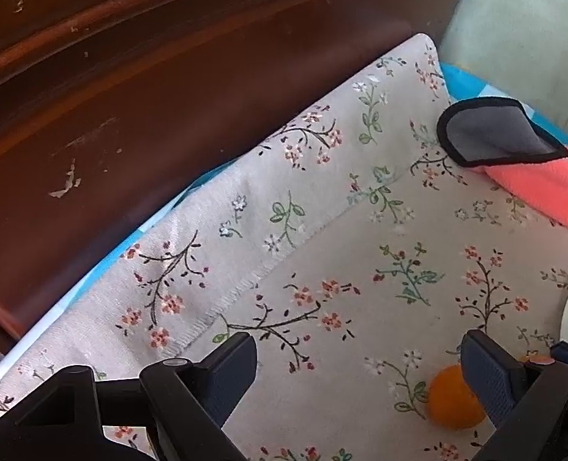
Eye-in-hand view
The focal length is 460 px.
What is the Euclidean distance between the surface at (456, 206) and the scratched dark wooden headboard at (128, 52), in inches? about 9.1 inches
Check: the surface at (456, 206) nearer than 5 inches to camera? no
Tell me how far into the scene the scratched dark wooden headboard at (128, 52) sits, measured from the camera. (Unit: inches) about 5.9 inches
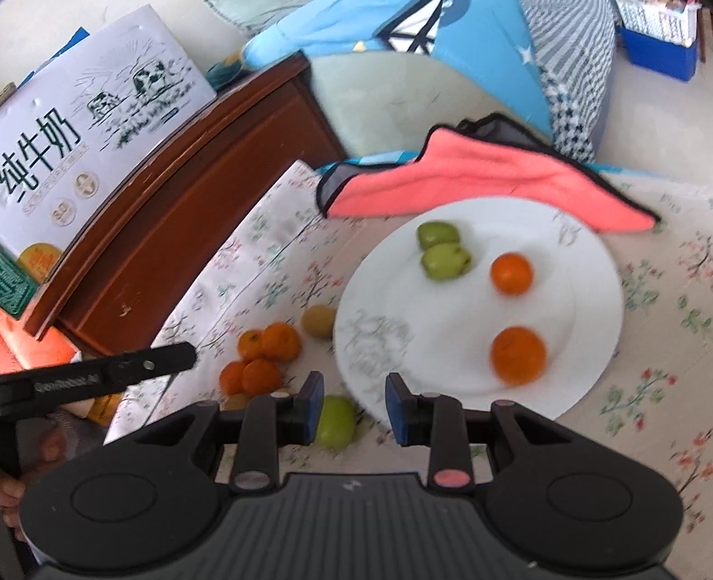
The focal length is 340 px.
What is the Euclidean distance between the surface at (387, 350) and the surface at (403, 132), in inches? about 12.2 inches
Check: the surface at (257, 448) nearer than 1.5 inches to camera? no
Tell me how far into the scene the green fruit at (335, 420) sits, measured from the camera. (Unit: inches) about 7.7 inches
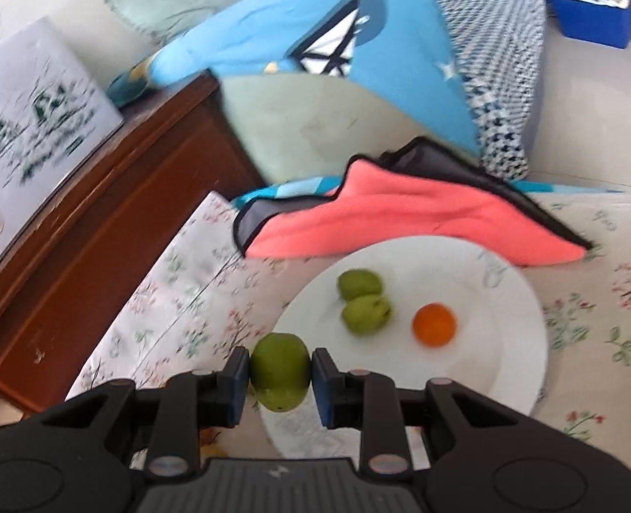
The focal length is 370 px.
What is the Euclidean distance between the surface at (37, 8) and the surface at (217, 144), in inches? about 23.1 inches
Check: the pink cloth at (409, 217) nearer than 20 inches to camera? yes
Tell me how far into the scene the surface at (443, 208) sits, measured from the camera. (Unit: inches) about 12.0 inches
